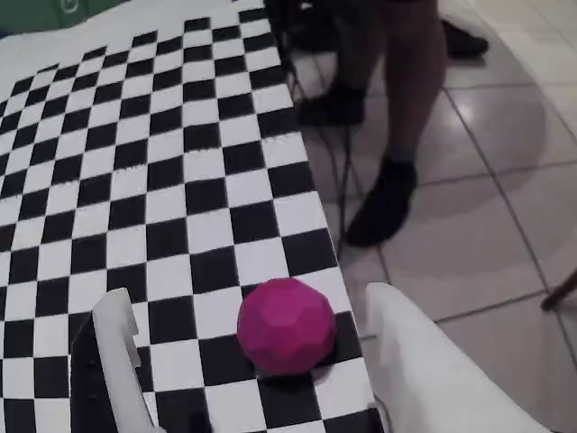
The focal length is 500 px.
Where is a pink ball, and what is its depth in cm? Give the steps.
Location: (287, 324)
Endpoints: (238, 326), (335, 326)
Size in the image = 335 − 238 = 97 px
Actual size ≈ 3.2 cm
Depth = focal length × actual size / size in the image = 500 × 3.2 / 97 = 16.5 cm
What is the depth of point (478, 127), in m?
1.150
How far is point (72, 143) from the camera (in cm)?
25.0
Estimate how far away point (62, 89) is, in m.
0.283
